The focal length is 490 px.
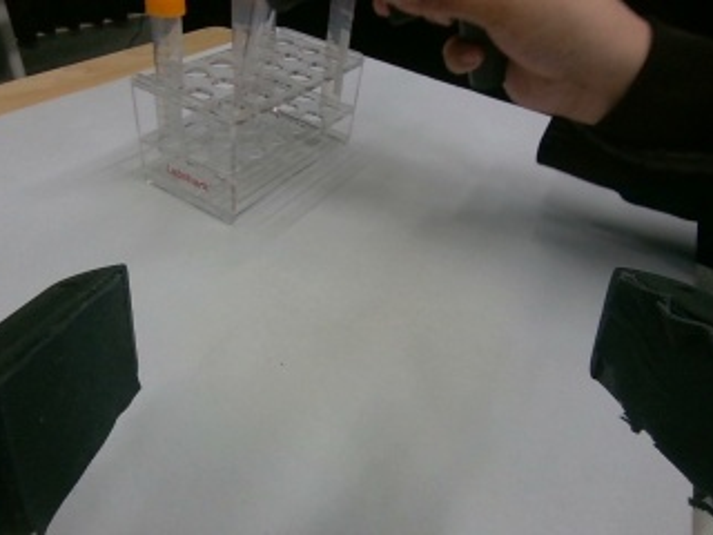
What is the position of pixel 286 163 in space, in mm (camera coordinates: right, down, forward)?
(-54, -78, 362)

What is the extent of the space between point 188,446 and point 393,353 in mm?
109

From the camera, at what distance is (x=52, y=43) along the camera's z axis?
6.434 feet

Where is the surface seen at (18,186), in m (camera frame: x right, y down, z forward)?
(-0.222, -0.054, 0.299)

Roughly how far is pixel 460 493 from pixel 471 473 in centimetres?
1.1

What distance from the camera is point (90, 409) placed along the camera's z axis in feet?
0.237

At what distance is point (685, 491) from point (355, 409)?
0.487 feet

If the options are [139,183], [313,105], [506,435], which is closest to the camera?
[506,435]

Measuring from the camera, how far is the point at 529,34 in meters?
0.256

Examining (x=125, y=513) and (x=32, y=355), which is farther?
(x=125, y=513)

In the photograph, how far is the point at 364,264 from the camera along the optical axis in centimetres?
30.0

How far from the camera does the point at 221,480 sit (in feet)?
0.616

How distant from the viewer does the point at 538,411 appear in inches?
9.49

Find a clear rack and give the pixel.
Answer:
[237, 146]

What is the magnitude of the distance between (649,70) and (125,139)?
1.145ft

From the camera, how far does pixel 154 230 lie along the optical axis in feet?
0.954

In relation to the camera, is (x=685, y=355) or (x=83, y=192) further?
(x=83, y=192)

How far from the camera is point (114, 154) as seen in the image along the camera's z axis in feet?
1.132
